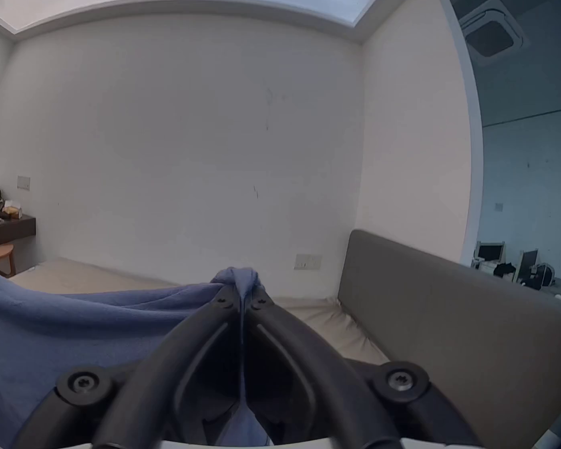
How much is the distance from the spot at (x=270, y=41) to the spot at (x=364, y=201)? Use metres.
1.23 meters.
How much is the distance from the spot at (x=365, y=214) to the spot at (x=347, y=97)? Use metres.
0.79 meters.
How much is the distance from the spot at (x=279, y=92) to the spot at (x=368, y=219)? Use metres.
0.96 meters.
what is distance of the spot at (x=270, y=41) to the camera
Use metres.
1.19 meters.
